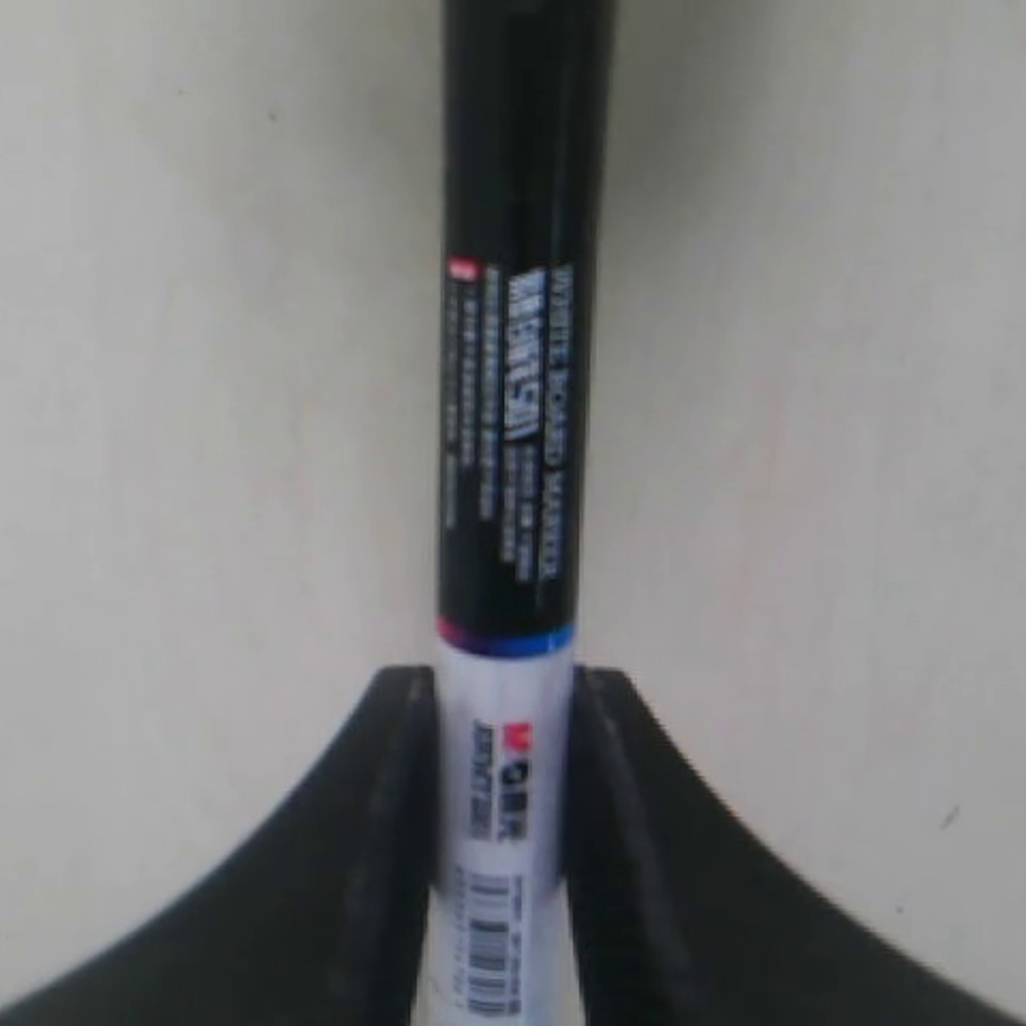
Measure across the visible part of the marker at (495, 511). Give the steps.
Actual size: about 1.3 cm
Opposite edges: (438, 511), (579, 513)
Apparent size = sqrt((579 - 438)^2 + (513 - 511)^2) = 141 px
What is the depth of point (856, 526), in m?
0.139
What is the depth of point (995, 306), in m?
0.130
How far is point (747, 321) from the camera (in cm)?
13.2
